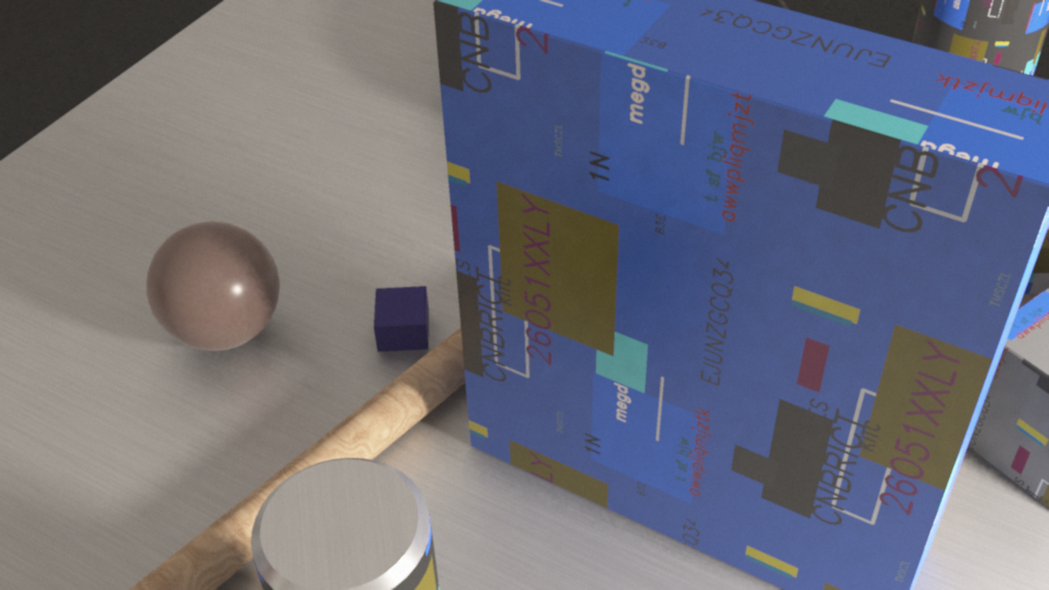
(1) Is the spot at pixel (865, 251) nearer the camera than the spot at pixel (74, 443) is?
Solution: Yes
(2) Is the block at (401, 319) nearer the camera than the spot at pixel (234, 537) is?
Solution: No
(3) Is the spot at pixel (1005, 116) nearer the camera than the ball at (212, 285) is?
Solution: Yes
(4) Is the spot at pixel (496, 223) nearer the camera than the spot at pixel (851, 124) is?
Solution: No
(5) At what distance from the camera does the spot at pixel (717, 148) appear in metres?
Solution: Seen from the camera, the spot at pixel (717, 148) lies at a depth of 0.419 meters.
(6) How far do you reckon the block at (401, 319) is from the ball at (212, 285) in metres?
Solution: The block at (401, 319) and the ball at (212, 285) sit about 0.102 meters from each other.
